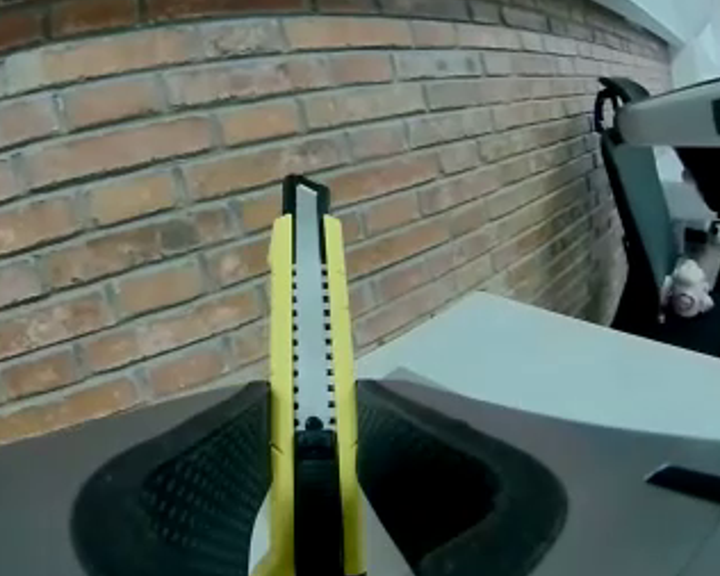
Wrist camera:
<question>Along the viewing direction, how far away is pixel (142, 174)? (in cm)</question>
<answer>32.2</answer>
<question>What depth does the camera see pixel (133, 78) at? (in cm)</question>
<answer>28.4</answer>
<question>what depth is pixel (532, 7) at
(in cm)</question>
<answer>64.5</answer>
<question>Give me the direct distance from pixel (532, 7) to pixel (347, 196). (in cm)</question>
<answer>72.9</answer>
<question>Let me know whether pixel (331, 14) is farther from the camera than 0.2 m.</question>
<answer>yes</answer>
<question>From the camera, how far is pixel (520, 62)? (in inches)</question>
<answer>25.5</answer>
